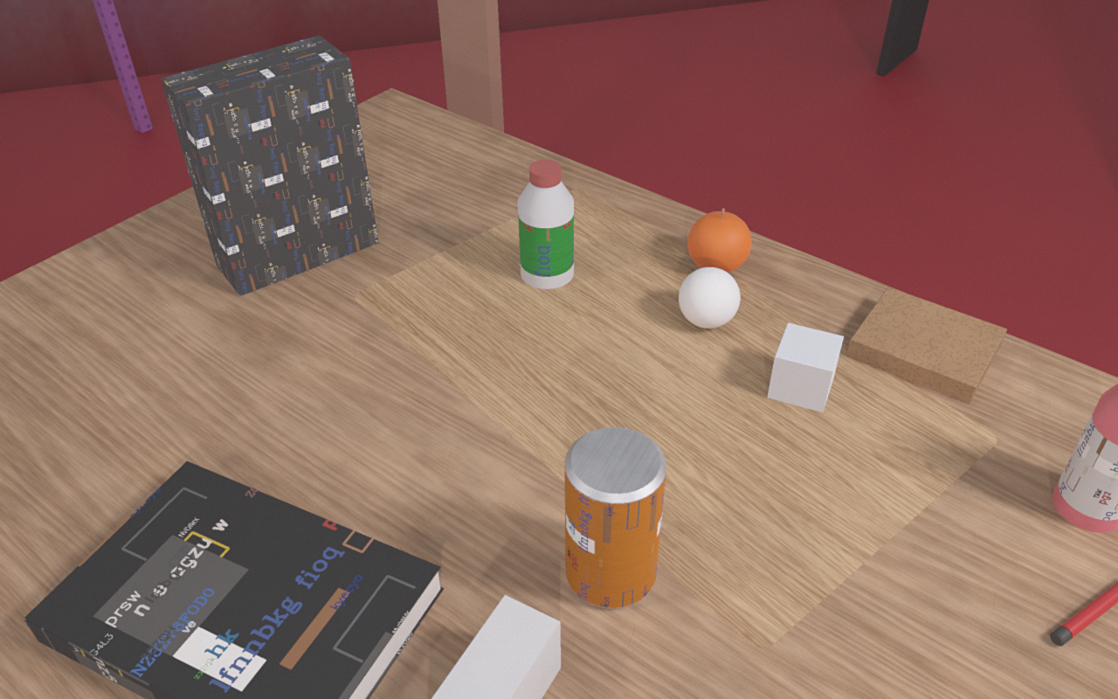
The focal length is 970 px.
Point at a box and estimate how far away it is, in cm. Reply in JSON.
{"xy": [927, 344], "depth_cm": 86.4}
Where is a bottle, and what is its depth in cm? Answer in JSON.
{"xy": [546, 228], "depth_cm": 91.7}
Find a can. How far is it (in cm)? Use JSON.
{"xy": [613, 515], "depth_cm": 61.4}
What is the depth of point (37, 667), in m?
0.655
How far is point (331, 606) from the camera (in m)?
0.658
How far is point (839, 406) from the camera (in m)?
0.836
